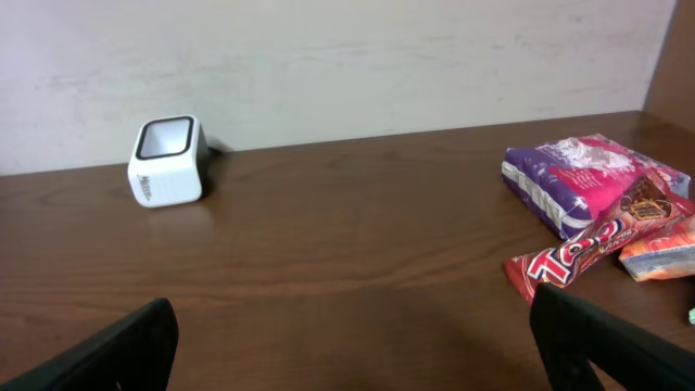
1. How far does the packet near 647,206 lie from the point of view of this shot?
(A) 14.7 cm (B) 29.9 cm (C) 61.0 cm (D) 7.2 cm
B
2. How far should you strafe to line up with the packet near 647,206?
(A) left 25.9 cm (B) right 25.9 cm
B
